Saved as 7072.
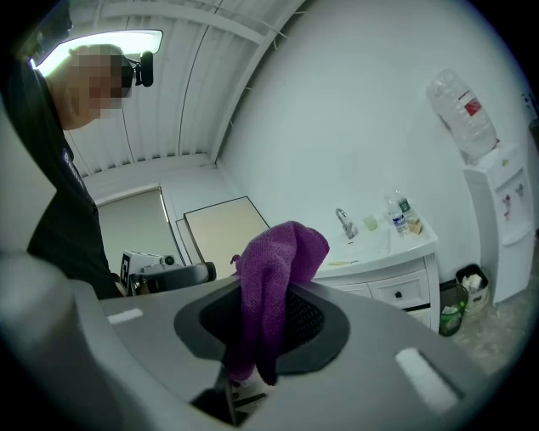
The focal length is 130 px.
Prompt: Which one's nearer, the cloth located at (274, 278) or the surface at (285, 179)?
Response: cloth located at (274, 278)

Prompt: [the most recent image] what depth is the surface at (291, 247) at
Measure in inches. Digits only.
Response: 3.9

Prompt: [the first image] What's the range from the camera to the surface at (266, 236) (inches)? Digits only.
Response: 3.8

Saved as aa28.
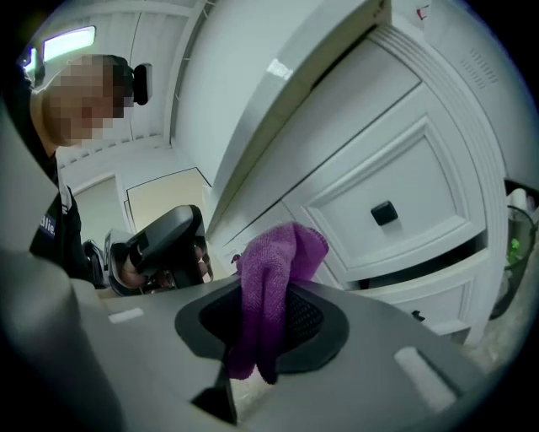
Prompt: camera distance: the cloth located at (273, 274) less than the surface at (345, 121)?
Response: yes

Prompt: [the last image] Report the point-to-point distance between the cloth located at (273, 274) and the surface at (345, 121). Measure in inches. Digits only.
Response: 7.8

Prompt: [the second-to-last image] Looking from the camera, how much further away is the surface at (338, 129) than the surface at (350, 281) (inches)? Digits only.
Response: 7.4

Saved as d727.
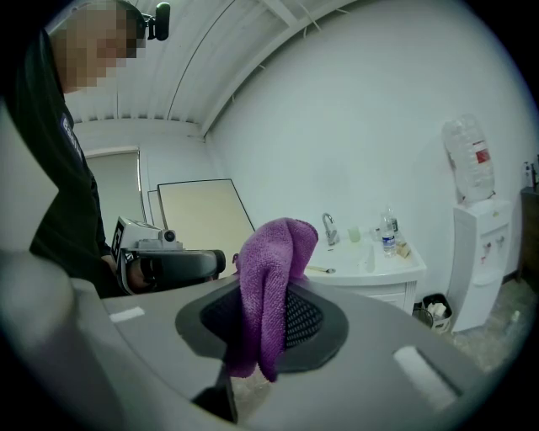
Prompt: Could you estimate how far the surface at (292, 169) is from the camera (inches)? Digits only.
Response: 42.5

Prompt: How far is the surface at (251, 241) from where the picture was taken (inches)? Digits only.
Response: 3.8

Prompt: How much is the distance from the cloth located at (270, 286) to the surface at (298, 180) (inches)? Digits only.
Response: 41.9

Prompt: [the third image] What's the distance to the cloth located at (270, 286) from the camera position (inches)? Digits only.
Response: 3.2

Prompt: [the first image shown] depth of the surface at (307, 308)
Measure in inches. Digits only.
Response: 2.5

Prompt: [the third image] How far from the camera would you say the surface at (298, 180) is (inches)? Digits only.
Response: 41.7

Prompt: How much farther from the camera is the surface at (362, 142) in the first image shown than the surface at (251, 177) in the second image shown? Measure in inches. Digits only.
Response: 16.2

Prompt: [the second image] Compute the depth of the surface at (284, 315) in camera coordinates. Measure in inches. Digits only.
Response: 3.0

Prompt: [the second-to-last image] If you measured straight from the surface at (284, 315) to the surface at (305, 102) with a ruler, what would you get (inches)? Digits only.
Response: 10.1

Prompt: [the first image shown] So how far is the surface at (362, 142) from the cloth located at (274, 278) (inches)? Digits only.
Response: 40.8

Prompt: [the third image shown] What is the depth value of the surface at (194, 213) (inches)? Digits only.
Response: 46.4

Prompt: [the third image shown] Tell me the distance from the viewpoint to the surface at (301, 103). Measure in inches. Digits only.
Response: 35.4

